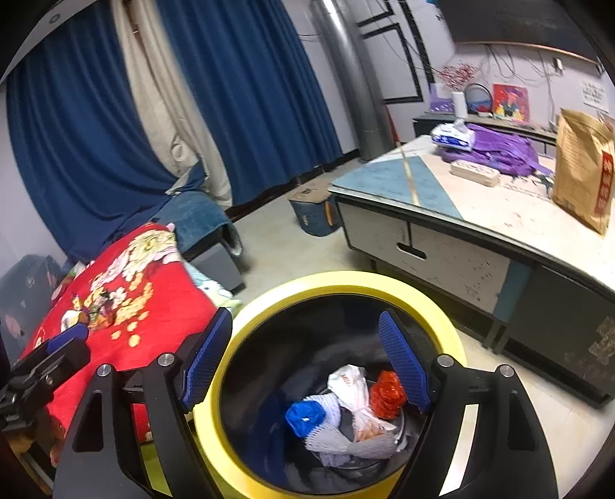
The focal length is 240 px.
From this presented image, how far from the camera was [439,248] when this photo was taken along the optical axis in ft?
1.727

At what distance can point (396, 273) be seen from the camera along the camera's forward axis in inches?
33.09

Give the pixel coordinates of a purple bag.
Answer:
(500,154)

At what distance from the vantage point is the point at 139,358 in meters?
0.189

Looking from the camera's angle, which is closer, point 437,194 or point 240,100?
point 437,194

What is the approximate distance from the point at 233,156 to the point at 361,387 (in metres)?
1.820

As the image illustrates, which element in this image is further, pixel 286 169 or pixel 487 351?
pixel 286 169

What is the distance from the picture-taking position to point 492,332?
1.580ft

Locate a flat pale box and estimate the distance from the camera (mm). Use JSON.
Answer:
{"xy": [475, 173], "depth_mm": 501}

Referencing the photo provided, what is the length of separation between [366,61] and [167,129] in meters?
1.763

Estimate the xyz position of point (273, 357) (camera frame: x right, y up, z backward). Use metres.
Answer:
(-0.046, -0.150, -0.310)

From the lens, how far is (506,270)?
0.373 m

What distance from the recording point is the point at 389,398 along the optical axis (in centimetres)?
26.7

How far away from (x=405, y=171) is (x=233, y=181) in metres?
1.507

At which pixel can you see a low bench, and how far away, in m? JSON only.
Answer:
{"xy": [388, 180], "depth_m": 0.675}

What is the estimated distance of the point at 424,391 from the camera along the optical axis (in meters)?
0.061

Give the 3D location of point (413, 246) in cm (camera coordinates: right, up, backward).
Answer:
(30.1, 1.5, -61.3)

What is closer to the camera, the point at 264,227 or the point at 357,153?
the point at 264,227

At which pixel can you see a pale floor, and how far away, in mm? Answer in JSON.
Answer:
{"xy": [292, 246], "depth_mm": 1371}

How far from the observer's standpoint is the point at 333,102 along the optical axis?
6.461 ft

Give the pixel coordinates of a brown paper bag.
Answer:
(584,173)

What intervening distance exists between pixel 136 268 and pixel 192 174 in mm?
1324

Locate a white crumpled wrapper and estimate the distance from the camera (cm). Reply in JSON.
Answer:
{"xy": [356, 392], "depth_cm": 34.4}
